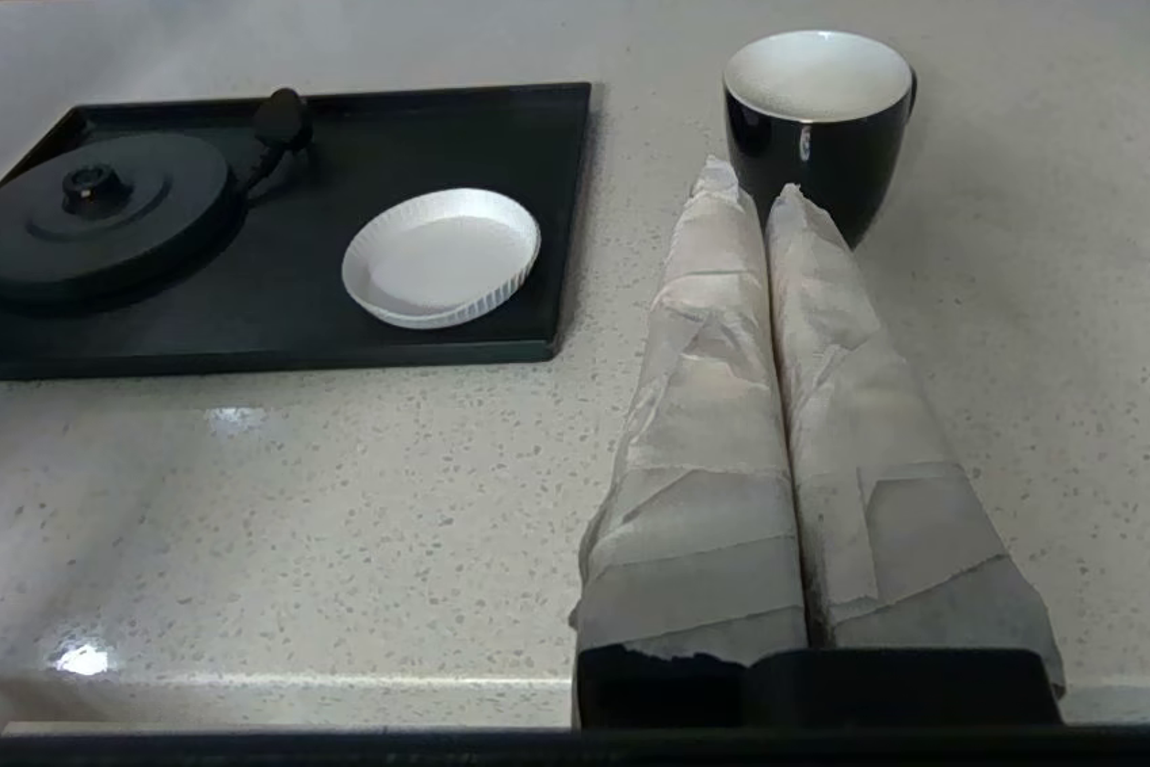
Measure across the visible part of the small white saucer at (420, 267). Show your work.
Real span ≈ 9.6 cm
Endpoints: (351, 295), (533, 222)
Apparent span = √((533 − 351)² + (295 − 222)²) = 196 px
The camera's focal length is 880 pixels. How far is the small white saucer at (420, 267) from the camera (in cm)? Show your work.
Distance from the camera = focal length × real span ÷ apparent span = 880 × 9.6 ÷ 196 = 43.1 cm
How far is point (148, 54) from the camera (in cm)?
61.6
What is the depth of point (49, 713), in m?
0.307
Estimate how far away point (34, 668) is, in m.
0.298
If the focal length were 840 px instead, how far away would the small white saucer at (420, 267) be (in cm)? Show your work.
Distance from the camera = focal length × real span ÷ apparent span = 840 × 9.6 ÷ 196 = 41.1 cm
